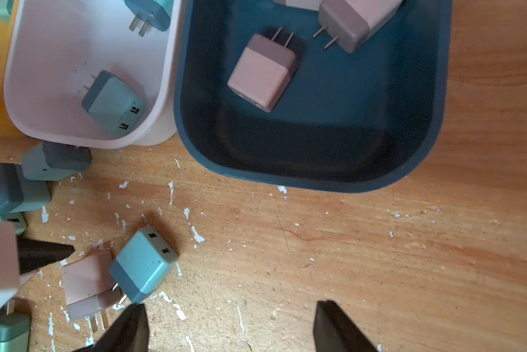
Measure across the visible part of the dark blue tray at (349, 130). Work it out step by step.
Physical size ≈ 16.5 cm
Edges: (181, 40), (447, 58)
Apparent size = √((447 − 181)² + (58 − 40)²) = 267 px
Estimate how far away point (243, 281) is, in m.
0.236
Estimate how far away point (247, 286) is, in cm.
23.4
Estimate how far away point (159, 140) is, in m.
0.247
